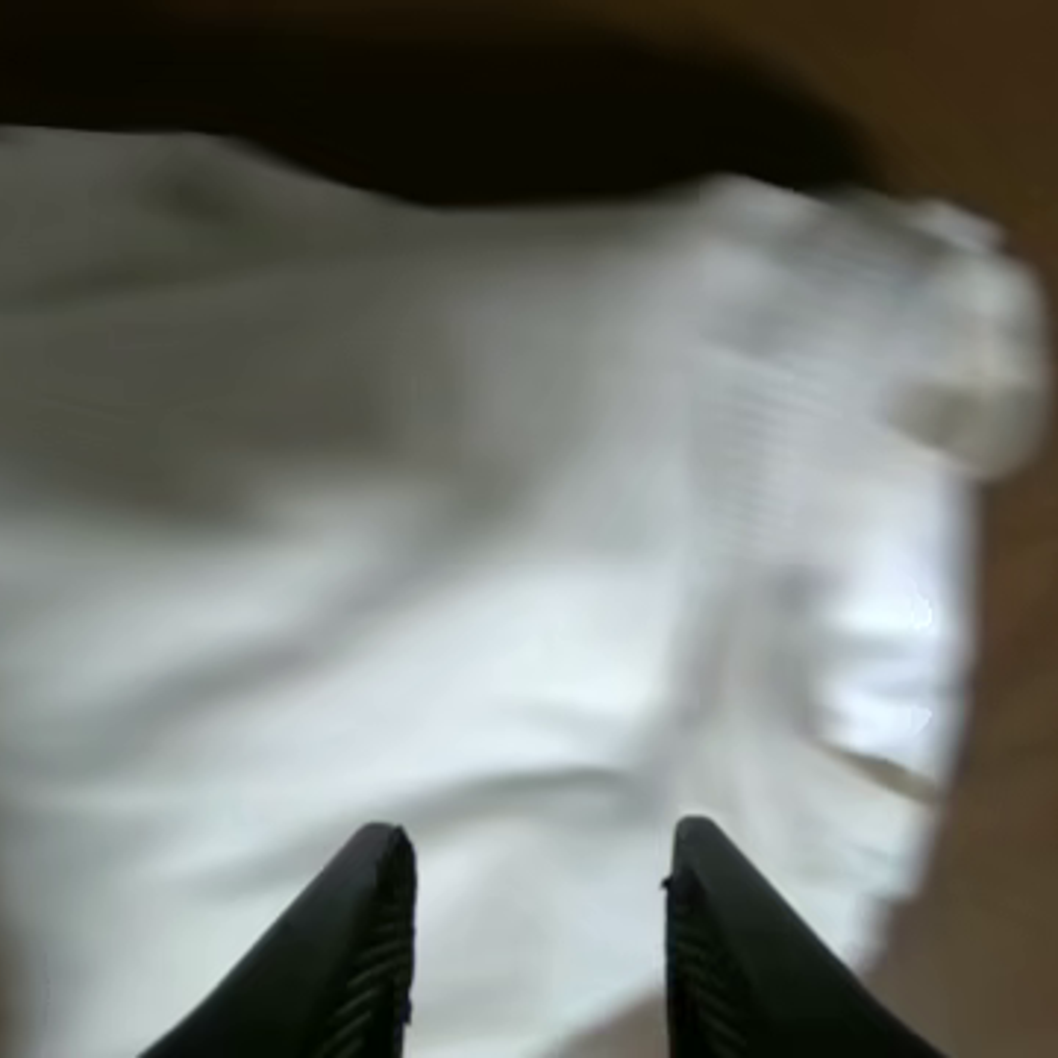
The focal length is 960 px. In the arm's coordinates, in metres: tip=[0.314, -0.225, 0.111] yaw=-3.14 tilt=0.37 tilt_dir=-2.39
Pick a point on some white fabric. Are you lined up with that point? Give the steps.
White fabric: pixel (424, 518)
Spot straight below the gripper: (366, 576)
Offset right in the picture ≈ 0.012 m
Offset up in the picture ≈ 0.013 m
Picture right, in the arm's axes = (cos(yaw), sin(yaw)) = (cos(-3.14), sin(-3.14)) = (-1.000, -0.002)
Picture up, in the arm's axes = (-sin(yaw), cos(yaw)) = (0.002, -1.000)
Move = offset right × picture right + offset up × picture up = 0.012 × (-1.000, -0.002) + 0.013 × (0.002, -1.000) = (-0.012, -0.013) m
New position = tip + move = (0.314, -0.225) + (-0.012, -0.013) = (0.302, -0.238) m
Distance to move = √((-0.012)² + (-0.013)²) = 0.018 m
Lined up (within 0.02 m)? 0.018 < 0.02, so yes
